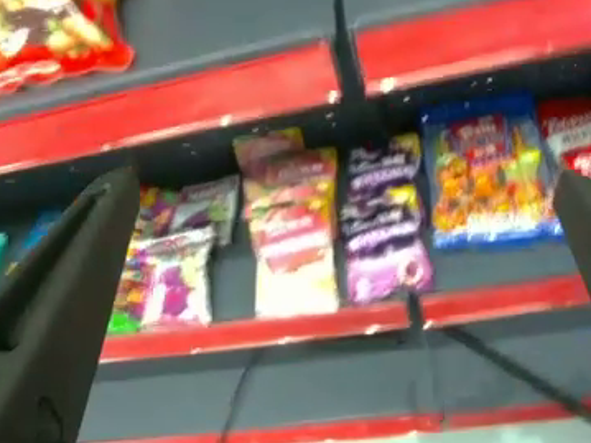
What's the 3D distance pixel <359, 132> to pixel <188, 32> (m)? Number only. 0.457
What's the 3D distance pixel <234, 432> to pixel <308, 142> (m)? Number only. 0.582
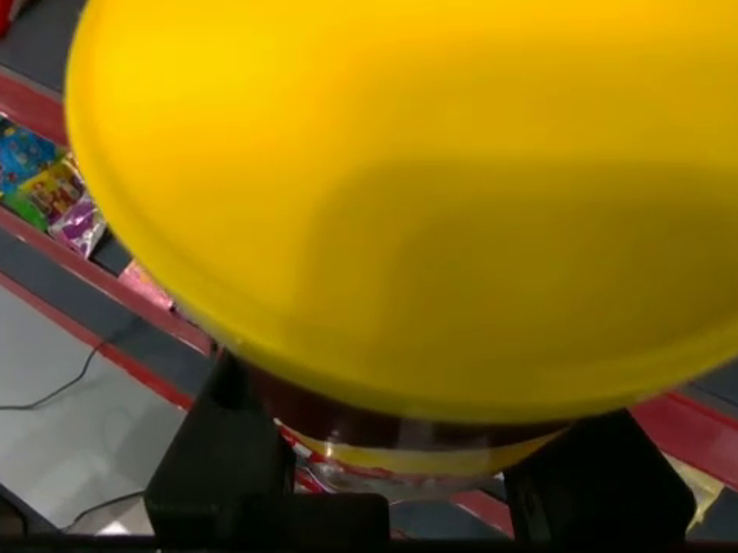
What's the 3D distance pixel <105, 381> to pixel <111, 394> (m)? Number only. 0.037
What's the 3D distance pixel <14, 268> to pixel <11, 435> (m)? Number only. 0.412
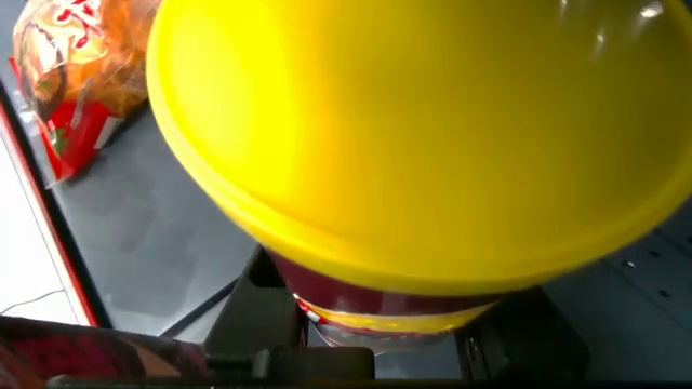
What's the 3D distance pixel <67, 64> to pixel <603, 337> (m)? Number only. 0.406
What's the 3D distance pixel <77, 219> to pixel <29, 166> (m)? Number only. 0.078
